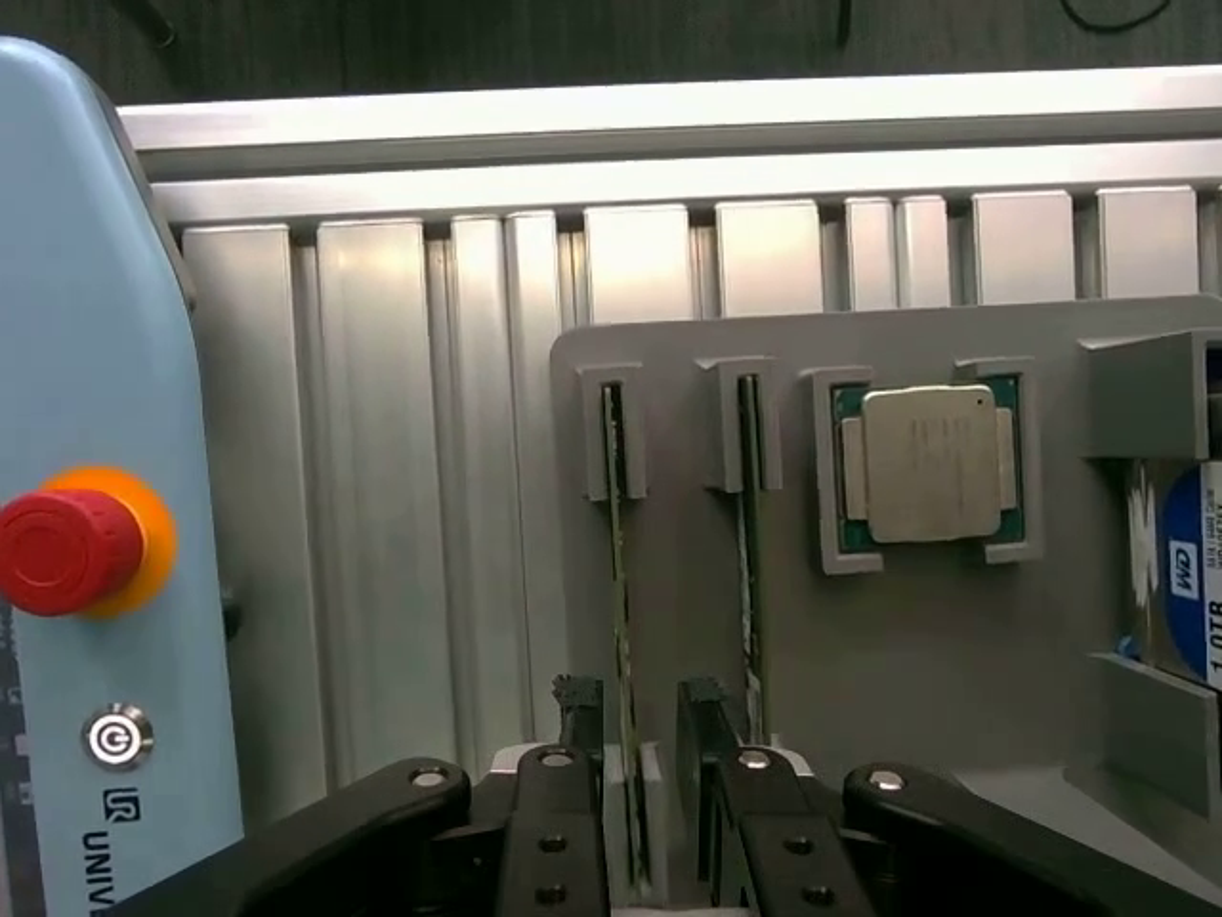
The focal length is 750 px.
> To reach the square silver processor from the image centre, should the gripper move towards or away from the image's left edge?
away from
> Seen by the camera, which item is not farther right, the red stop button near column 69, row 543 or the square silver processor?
the red stop button
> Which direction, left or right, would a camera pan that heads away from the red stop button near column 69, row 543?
right
